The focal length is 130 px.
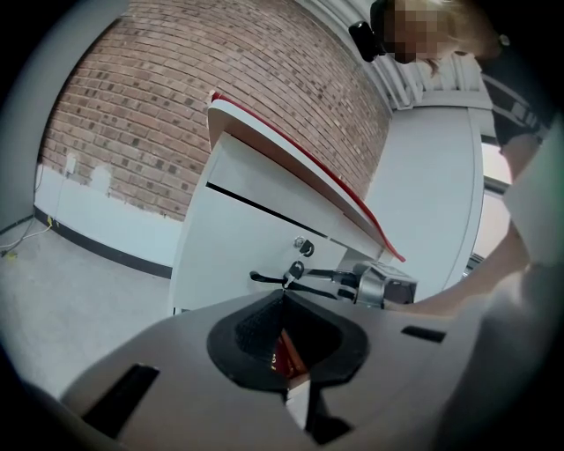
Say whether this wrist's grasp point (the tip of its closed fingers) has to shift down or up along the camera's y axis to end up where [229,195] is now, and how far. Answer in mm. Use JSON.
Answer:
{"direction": "up", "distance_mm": 100}

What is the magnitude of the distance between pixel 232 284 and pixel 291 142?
27.5cm

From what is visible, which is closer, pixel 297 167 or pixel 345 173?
pixel 297 167

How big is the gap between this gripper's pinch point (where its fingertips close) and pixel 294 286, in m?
0.091

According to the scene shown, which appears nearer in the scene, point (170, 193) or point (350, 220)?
point (350, 220)

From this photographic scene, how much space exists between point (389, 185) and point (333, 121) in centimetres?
89.6

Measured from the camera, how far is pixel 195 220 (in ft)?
0.613

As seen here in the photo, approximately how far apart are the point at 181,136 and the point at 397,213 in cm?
174.6

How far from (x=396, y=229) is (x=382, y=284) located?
1.315 m

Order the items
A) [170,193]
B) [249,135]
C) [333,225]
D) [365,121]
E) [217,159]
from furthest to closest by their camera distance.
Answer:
[365,121], [170,193], [333,225], [217,159], [249,135]

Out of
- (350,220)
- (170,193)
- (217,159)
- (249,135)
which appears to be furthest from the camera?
(170,193)

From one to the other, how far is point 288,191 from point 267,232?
8.6 centimetres

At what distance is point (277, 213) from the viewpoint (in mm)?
255

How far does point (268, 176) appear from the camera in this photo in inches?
8.58

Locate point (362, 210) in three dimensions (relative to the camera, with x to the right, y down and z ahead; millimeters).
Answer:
(184, -33, 272)

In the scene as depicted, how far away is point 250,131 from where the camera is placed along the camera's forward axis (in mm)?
141

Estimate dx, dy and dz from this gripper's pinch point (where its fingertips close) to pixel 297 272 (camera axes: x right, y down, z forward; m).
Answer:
(0.017, 0.018, 0.081)

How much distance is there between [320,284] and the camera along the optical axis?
170mm

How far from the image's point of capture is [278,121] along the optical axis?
70.3 cm

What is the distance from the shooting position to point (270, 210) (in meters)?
0.246

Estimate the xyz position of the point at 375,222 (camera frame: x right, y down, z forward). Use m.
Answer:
(0.249, -0.006, 0.307)

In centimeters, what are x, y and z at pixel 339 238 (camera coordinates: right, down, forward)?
(18.2, 4.2, 39.2)

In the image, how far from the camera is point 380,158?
1.303 meters

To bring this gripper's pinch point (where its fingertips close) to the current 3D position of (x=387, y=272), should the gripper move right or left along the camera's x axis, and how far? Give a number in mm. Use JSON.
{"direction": "right", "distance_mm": 136}

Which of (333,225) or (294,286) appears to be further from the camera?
(333,225)

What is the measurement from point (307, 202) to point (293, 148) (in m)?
0.130

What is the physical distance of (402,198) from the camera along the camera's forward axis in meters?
1.032
